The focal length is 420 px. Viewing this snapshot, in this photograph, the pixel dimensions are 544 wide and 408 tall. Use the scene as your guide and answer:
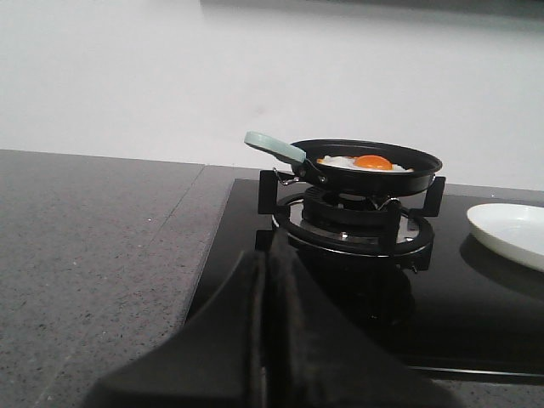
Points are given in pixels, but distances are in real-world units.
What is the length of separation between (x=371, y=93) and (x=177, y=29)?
0.341 meters

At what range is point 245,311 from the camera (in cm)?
8.6

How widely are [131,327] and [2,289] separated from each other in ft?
0.370

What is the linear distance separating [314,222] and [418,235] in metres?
0.113

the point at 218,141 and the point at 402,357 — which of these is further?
the point at 218,141

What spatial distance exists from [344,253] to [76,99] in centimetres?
55.5

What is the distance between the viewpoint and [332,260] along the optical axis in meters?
0.392

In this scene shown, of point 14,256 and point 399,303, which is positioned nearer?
point 399,303

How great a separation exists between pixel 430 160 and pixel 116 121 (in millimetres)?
526

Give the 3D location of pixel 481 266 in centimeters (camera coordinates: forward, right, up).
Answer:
(40.4, 20.1, -7.8)

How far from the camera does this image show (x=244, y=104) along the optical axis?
720 millimetres

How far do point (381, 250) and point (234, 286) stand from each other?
322mm

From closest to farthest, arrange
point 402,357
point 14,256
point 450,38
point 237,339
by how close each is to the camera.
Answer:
point 237,339
point 402,357
point 14,256
point 450,38

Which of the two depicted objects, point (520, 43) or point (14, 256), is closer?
point (14, 256)

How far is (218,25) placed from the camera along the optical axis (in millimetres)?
681

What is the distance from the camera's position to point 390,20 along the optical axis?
2.240ft

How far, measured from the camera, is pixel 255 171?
72.9 cm

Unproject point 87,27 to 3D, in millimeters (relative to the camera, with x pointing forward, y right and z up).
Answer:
(679, -300, 254)

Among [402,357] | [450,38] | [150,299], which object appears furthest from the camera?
[450,38]

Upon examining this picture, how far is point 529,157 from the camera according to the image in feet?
2.467

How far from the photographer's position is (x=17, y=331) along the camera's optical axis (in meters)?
0.266

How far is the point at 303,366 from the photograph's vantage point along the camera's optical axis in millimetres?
65

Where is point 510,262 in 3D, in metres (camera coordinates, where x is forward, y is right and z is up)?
(0.417, 0.236, -0.077)
